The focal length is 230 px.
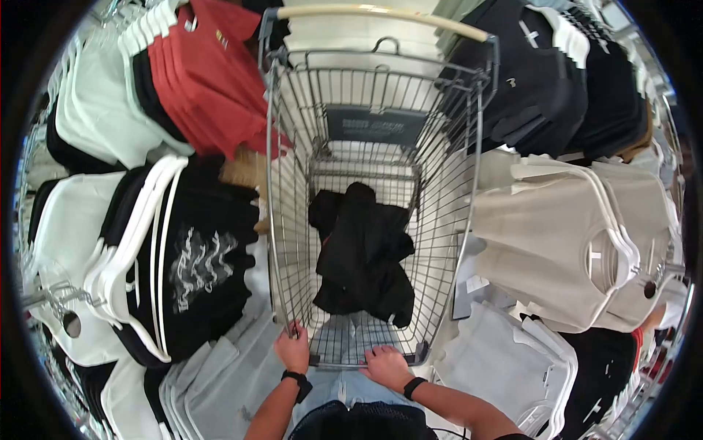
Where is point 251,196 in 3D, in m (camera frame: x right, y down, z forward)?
(-0.454, -0.132, 0.885)

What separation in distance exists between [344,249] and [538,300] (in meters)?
0.706

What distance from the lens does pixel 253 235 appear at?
923mm

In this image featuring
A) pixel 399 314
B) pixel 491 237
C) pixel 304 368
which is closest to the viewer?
pixel 304 368

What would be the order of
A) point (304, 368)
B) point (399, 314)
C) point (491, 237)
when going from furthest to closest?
point (491, 237), point (399, 314), point (304, 368)

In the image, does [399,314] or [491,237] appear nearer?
[399,314]

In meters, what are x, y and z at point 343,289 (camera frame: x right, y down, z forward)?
(-0.043, 0.205, 0.720)

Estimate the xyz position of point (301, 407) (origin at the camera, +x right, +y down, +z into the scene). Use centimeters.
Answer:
(-15.2, 49.3, 45.3)

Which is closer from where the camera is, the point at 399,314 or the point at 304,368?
the point at 304,368

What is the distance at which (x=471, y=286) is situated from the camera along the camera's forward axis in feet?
3.187

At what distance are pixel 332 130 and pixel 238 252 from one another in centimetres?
59.3

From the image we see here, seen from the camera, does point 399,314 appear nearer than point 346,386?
No

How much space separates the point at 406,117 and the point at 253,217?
73.5 centimetres

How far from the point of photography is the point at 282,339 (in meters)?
0.479

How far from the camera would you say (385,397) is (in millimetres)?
435

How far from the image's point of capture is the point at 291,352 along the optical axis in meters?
0.466

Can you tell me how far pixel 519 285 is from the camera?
649 millimetres

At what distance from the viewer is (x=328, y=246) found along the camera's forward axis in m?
0.717

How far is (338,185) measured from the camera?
812 millimetres

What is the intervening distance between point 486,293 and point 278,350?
1.436m

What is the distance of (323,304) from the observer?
0.746m

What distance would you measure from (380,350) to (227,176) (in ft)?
2.512

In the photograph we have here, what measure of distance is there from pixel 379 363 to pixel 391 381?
0.062m
